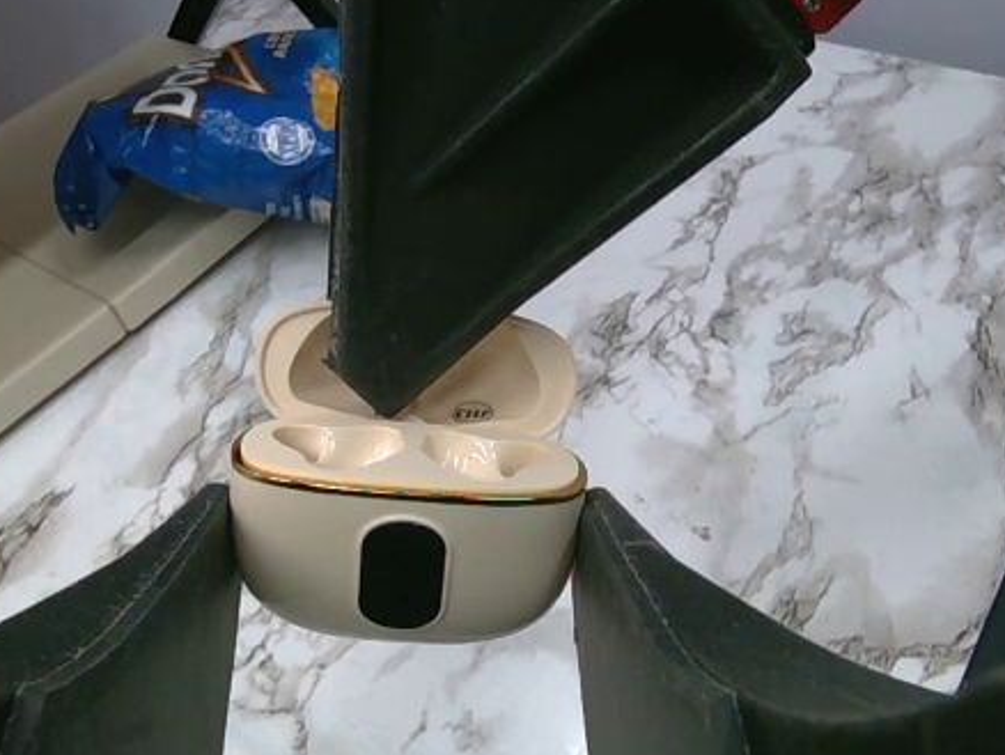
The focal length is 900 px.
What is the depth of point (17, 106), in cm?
67.1
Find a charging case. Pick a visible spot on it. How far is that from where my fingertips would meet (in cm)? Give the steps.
Where the fingertips would meet: pixel (412, 512), depth ~ 14.9 cm
Charging case: pixel (423, 524), depth ~ 12.6 cm
Forward = object depth - fingertip depth = 12.6 - 14.9 = -2.3 cm
Right of the fingertips ~ 0.2 cm
Down from the fingertips ~ -0.1 cm
Total distance = sqrt(forward**2 + right**2 + down**2) = sqrt((-2.3)**2 + 0.2**2 + (-0.1)**2) = 2.3 cm
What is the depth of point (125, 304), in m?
0.50
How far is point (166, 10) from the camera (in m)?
0.74
